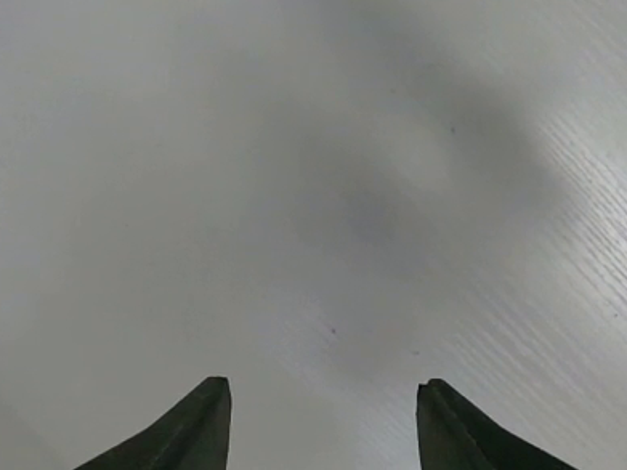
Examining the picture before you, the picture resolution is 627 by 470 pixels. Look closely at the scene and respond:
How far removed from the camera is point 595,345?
273mm

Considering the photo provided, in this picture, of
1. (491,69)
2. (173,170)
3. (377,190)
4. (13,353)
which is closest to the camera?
(491,69)

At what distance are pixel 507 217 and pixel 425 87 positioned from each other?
0.217ft

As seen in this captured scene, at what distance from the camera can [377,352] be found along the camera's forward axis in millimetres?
300

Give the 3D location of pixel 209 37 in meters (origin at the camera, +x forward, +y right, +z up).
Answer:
(0.298, -0.047, 0.089)

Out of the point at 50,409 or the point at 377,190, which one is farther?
the point at 50,409

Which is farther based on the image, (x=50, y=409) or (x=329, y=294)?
(x=50, y=409)

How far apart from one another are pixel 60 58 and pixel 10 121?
4.4 centimetres

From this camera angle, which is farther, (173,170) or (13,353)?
(13,353)

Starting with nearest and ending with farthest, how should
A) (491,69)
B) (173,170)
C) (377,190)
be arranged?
(491,69) < (377,190) < (173,170)

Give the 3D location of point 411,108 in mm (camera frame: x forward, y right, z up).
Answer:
(279, 42, 54)

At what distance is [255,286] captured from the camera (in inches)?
12.26

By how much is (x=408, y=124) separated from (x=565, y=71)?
0.219 ft

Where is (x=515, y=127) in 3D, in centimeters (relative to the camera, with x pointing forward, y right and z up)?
(26.8, 8.5, 4.5)

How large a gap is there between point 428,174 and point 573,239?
6.8 centimetres

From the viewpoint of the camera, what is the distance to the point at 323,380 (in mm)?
310

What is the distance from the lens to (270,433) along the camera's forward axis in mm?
323

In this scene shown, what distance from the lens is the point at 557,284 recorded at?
27.4 centimetres

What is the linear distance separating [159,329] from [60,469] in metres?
0.117

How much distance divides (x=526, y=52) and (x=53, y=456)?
0.330m

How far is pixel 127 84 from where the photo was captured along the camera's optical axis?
12.27 inches

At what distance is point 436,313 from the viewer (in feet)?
0.950

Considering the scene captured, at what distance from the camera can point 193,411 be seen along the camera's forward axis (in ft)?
0.383
